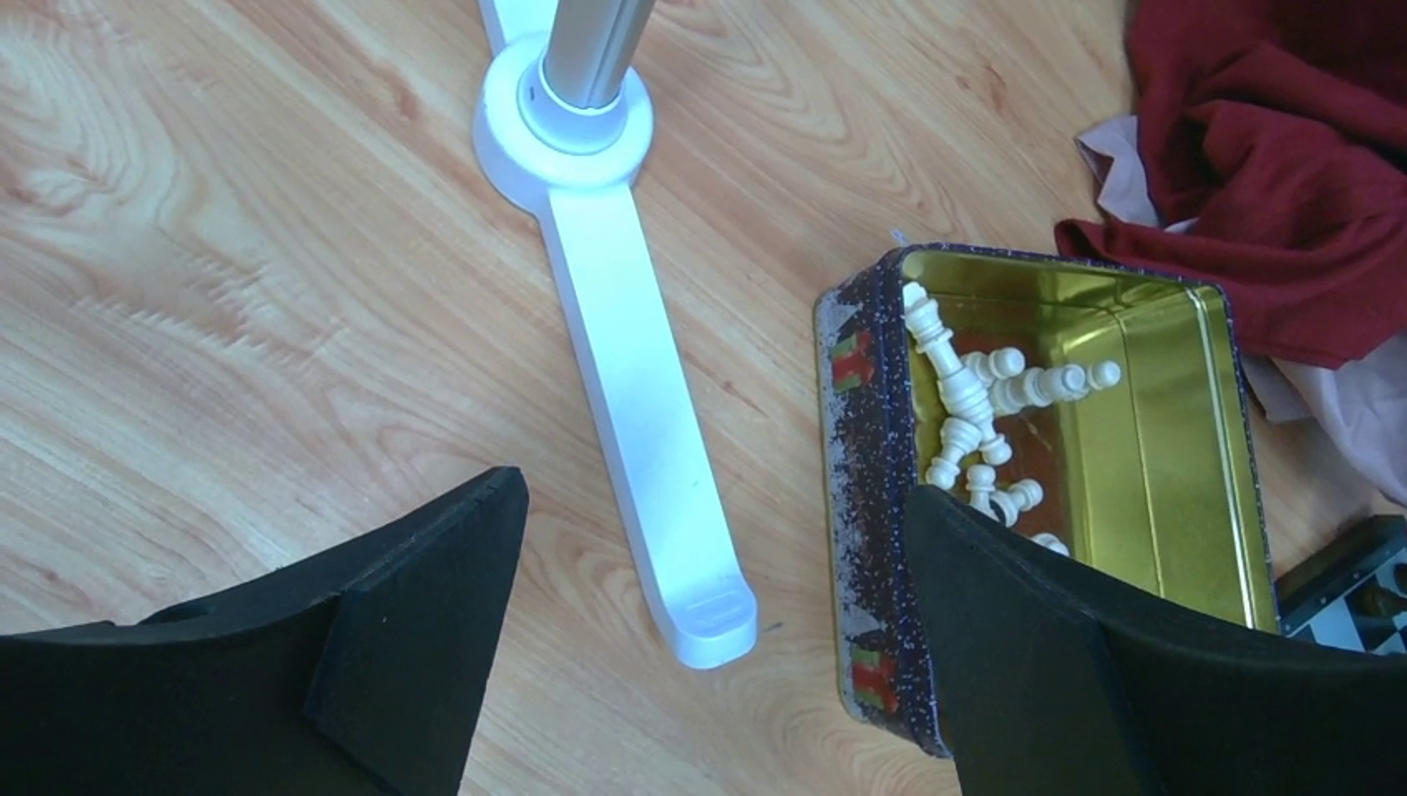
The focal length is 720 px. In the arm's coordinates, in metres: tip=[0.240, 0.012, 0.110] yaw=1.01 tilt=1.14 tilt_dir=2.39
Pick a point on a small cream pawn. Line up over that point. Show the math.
Small cream pawn: at (959, 435)
Going straight down, the gripper lands at: (603, 522)
Error right in the image ≈ 0.137 m
Error up in the image ≈ 0.038 m
Image right, in the arm's axes = (cos(yaw), sin(yaw)) = (cos(1.01), sin(1.01)) = (0.532, 0.847)
Image up, in the arm's axes = (-sin(yaw), cos(yaw)) = (-0.847, 0.532)
Move = error right × image right + error up × image up = 0.137 × (0.532, 0.847) + 0.038 × (-0.847, 0.532) = (0.041, 0.136) m
Target = tip + move = (0.240, 0.012) + (0.041, 0.136) = (0.281, 0.148) m
Distance to move = √(0.041² + 0.136²) = 0.142 m
Already lined up (within 0.02 m)? 0.142 ≥ 0.02, so no
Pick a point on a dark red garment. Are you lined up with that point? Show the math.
Dark red garment: at (1268, 75)
Going straight down, the gripper lands at: (603, 522)
Error right in the image ≈ 0.286 m
Error up in the image ≈ 0.212 m
Image right, in the arm's axes = (cos(yaw), sin(yaw)) = (cos(1.01), sin(1.01)) = (0.532, 0.847)
Image up, in the arm's axes = (-sin(yaw), cos(yaw)) = (-0.847, 0.532)
Move = error right × image right + error up × image up = 0.286 × (0.532, 0.847) + 0.212 × (-0.847, 0.532) = (-0.027, 0.355) m
Target = tip + move = (0.240, 0.012) + (-0.027, 0.355) = (0.213, 0.367) m
Distance to move = √((-0.027)² + 0.355²) = 0.356 m
Lined up (within 0.02 m)? 0.356 ≥ 0.02, so no
